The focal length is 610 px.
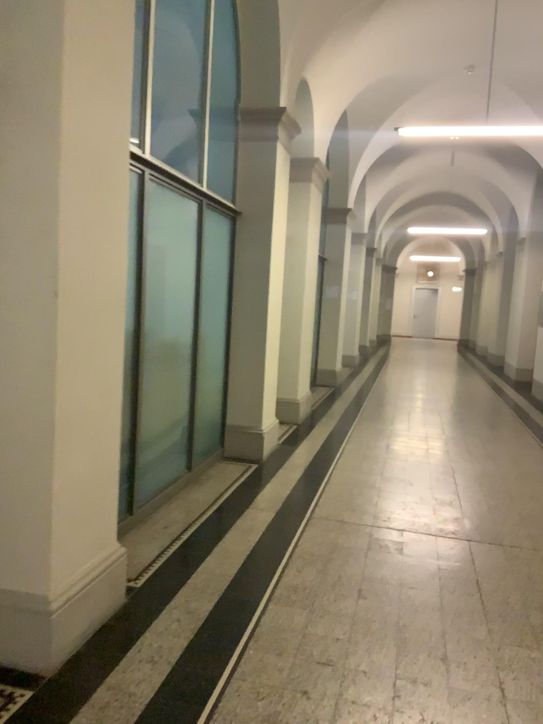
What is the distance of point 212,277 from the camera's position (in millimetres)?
4668

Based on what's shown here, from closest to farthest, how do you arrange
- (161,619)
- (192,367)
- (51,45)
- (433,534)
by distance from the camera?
(51,45)
(161,619)
(433,534)
(192,367)

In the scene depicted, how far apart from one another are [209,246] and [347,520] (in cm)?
221

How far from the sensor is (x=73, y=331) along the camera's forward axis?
229cm

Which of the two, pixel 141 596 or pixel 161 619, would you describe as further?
pixel 141 596

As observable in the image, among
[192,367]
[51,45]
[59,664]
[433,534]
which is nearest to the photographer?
[51,45]

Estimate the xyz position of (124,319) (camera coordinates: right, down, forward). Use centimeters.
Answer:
(-81, -19, 335)

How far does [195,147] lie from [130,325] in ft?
5.27

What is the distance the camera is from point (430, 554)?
11.5 feet

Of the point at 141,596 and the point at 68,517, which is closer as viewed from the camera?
the point at 68,517

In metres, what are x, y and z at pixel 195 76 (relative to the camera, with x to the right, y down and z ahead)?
(-0.52, -1.91, 4.18)

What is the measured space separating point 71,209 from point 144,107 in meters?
1.48

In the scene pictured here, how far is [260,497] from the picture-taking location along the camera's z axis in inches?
170

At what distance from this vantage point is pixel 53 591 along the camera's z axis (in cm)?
230

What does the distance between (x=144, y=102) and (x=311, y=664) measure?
9.74 ft

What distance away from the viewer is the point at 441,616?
2826mm

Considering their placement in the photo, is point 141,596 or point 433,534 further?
point 433,534

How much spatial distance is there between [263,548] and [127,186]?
7.05ft

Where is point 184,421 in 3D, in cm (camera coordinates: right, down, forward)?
(-64, 50, 449)

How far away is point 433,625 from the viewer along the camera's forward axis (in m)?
2.75

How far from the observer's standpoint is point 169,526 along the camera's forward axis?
3689mm

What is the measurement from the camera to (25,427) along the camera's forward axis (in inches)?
90.1

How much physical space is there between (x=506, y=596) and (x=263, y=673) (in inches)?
55.9
